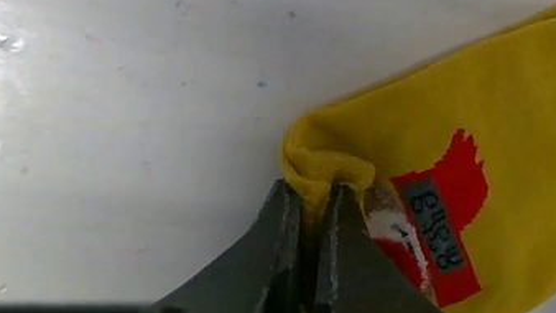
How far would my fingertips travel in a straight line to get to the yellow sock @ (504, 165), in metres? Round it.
About 0.05 m from the yellow sock @ (504, 165).
